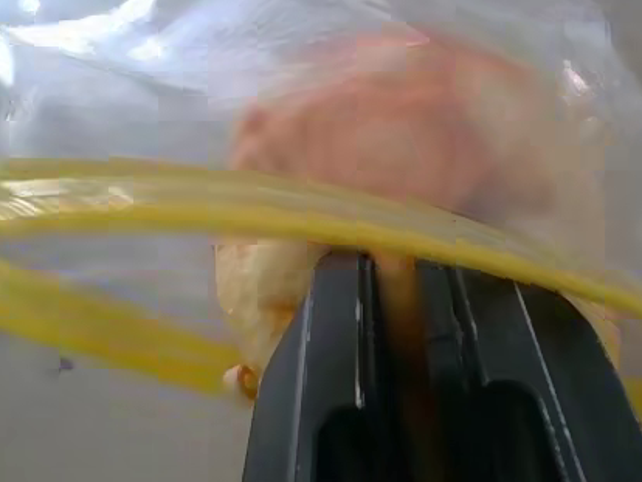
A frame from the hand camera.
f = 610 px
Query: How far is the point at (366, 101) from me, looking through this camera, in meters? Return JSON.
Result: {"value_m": 0.101}
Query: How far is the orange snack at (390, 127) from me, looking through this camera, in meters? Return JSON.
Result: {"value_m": 0.097}
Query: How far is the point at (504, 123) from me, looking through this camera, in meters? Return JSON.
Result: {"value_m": 0.100}
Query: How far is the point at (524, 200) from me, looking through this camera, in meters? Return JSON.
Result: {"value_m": 0.097}
